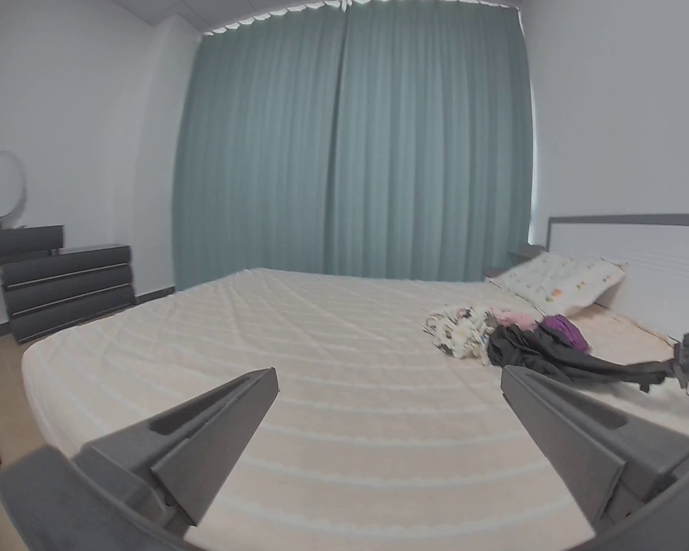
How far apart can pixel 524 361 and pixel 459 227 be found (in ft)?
4.645

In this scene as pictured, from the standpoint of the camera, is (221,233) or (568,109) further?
(221,233)

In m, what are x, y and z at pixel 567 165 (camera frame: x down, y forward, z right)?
(-0.643, 0.996, 1.312)

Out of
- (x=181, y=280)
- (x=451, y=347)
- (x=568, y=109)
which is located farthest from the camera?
(x=181, y=280)

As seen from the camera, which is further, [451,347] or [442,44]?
[442,44]

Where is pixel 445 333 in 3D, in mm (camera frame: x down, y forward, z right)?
(170, 658, 284)

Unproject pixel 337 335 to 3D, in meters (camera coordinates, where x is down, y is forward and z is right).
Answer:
(0.186, 0.762, -0.024)

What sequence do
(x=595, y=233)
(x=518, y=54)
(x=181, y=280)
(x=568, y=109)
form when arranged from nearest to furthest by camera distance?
1. (x=595, y=233)
2. (x=568, y=109)
3. (x=518, y=54)
4. (x=181, y=280)

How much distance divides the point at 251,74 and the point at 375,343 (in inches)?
99.79

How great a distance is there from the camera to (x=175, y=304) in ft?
3.082

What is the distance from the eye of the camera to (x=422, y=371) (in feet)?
1.834

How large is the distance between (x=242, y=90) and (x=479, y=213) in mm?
2376

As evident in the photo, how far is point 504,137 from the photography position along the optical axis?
4.782 feet

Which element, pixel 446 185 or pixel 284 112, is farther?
pixel 284 112

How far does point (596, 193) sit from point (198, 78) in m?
3.499

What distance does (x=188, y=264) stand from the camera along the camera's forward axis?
236.0 centimetres

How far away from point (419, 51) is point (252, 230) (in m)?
2.079

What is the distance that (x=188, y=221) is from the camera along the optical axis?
2.255 meters

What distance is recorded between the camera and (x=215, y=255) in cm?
225.3

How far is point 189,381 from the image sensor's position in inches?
19.38

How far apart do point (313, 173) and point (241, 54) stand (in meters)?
1.570

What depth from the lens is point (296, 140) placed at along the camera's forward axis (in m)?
1.848

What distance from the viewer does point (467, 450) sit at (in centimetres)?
32.0
